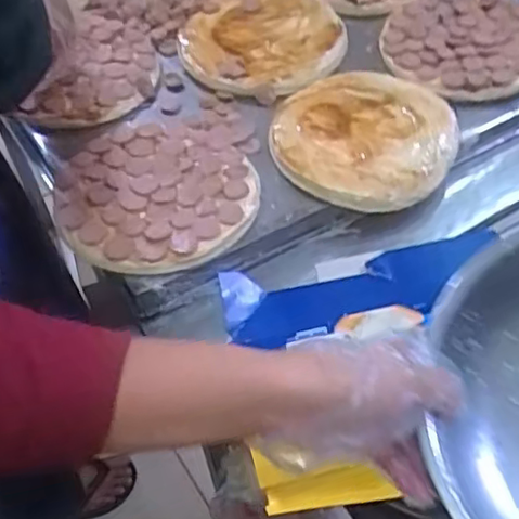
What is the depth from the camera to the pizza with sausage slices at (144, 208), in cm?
68.7
